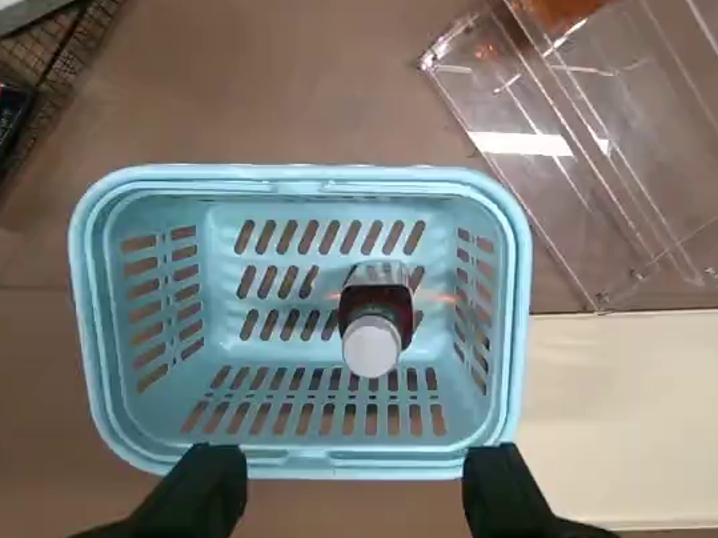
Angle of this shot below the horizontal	79°
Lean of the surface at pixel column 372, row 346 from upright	86°
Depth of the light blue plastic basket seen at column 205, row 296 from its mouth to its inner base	7.1 inches
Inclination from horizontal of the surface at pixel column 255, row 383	88°
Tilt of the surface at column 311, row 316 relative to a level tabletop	1°
